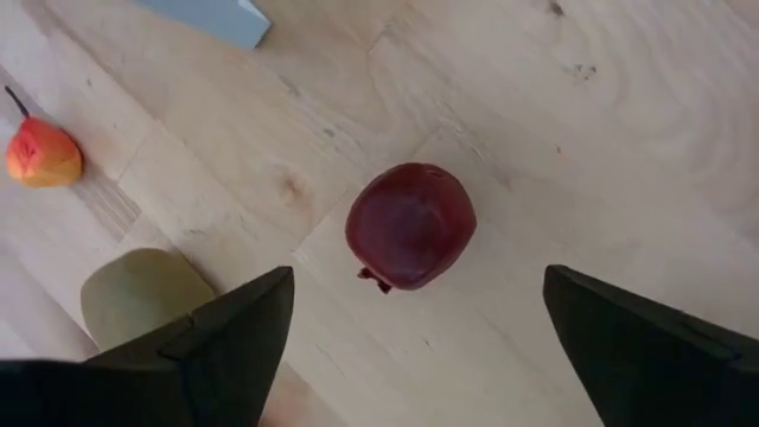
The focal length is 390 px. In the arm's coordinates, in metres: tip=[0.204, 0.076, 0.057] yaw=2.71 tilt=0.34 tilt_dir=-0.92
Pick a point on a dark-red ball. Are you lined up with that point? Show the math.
Dark-red ball: pixel (412, 225)
Going straight down, the gripper lands at: (433, 257)
Error right in the image ≈ -0.007 m
Error up in the image ≈ 0.011 m
Image right, in the arm's axes = (cos(yaw), sin(yaw)) = (cos(2.71), sin(2.71)) = (-0.908, 0.418)
Image up, in the arm's axes = (-sin(yaw), cos(yaw)) = (-0.418, -0.908)
Move = error right × image right + error up × image up = -0.007 × (-0.908, 0.418) + 0.011 × (-0.418, -0.908) = (0.002, -0.013) m
Target = tip + move = (0.204, 0.076) + (0.002, -0.013) = (0.206, 0.063) m
Length of the move = √(0.002² + (-0.013)²) = 0.013 m
Lined up (within 0.02 m)? 0.013 < 0.02, so yes
